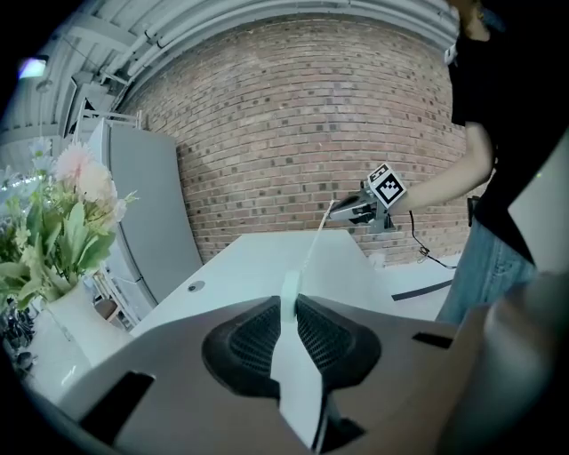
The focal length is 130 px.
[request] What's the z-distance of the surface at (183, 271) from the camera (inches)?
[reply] 31.8 in.
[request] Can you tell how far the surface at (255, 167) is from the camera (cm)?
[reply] 79.0 cm.
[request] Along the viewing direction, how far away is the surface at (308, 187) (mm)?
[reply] 794 mm.
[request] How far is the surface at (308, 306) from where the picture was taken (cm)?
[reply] 9.3 cm.
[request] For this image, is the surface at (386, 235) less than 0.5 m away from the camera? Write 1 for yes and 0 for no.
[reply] 0
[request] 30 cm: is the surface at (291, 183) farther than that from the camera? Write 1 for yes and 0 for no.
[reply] 1
